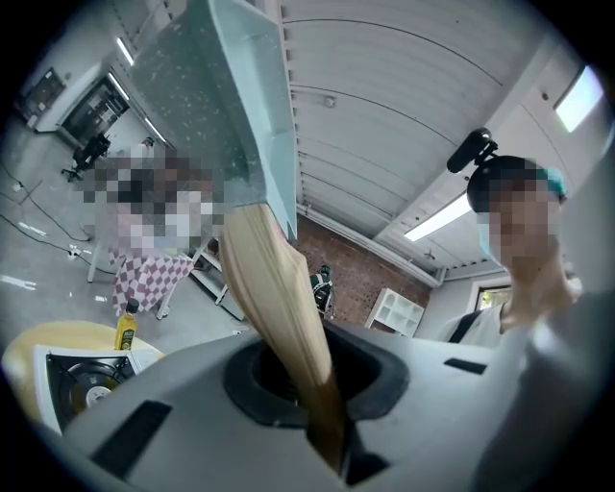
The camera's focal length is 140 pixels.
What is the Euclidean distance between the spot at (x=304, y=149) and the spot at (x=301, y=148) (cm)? Roughly 4.8 centimeters
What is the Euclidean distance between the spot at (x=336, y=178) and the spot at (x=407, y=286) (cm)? Roughly 247.6 centimeters
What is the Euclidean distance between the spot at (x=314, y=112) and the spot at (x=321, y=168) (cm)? Roughly 88.8 centimeters
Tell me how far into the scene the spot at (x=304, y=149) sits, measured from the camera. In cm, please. Roughly 197.5 centimeters
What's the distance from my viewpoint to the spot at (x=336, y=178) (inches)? Roughly 86.2 inches
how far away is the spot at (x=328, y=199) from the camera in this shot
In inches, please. Roughly 108.2 inches
